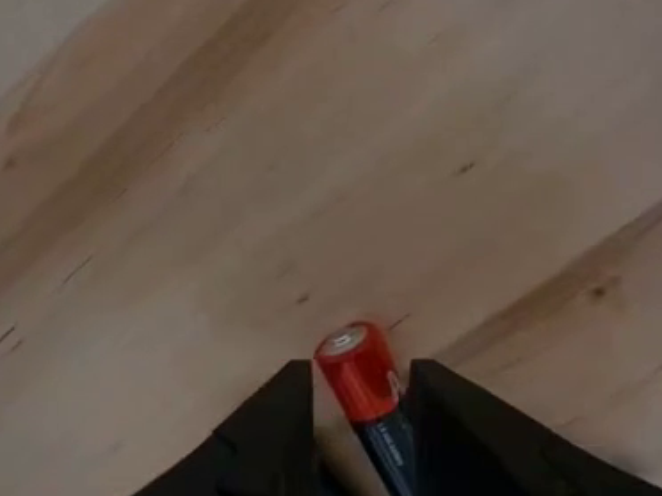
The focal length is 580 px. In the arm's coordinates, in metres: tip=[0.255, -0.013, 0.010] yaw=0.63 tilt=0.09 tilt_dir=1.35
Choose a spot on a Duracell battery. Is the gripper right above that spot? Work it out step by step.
Duracell battery: at (362, 429)
Spot straight below the gripper: (352, 376)
Error right in the image ≈ 0.002 m
Error up in the image ≈ -0.011 m
Image right, in the arm's axes = (cos(yaw), sin(yaw)) = (cos(0.63), sin(0.63)) = (0.808, 0.589)
Image up, in the arm's axes = (-sin(yaw), cos(yaw)) = (-0.589, 0.808)
Move = error right × image right + error up × image up = 0.002 × (0.808, 0.589) + (-0.011) × (-0.589, 0.808) = (0.008, -0.008) m
New position = tip + move = (0.255, -0.013) + (0.008, -0.008) = (0.263, -0.021) m
Distance to move = √(0.008² + (-0.008)²) = 0.011 m
Lined up (within 0.02 m)? 0.011 < 0.02, so yes
